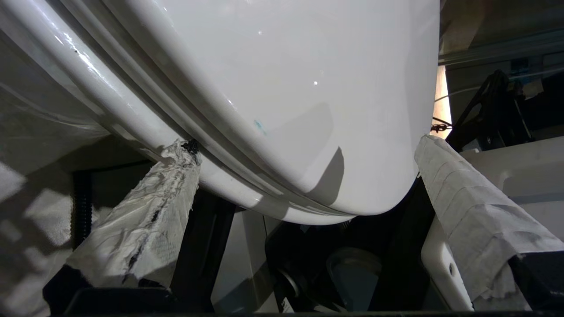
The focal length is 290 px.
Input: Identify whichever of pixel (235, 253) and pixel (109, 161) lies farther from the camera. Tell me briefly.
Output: For pixel (235, 253) versus pixel (109, 161), the deeper object is pixel (109, 161).
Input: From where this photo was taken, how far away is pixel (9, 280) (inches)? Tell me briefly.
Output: Pixel (9, 280) appears at a camera distance of 15 inches.
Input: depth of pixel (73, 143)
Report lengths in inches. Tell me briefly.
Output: The camera is separated from pixel (73, 143) by 17 inches.
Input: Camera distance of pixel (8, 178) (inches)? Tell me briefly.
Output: The camera is separated from pixel (8, 178) by 15 inches.
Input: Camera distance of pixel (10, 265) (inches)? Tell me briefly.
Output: Relative to the camera, pixel (10, 265) sits at a depth of 15 inches.
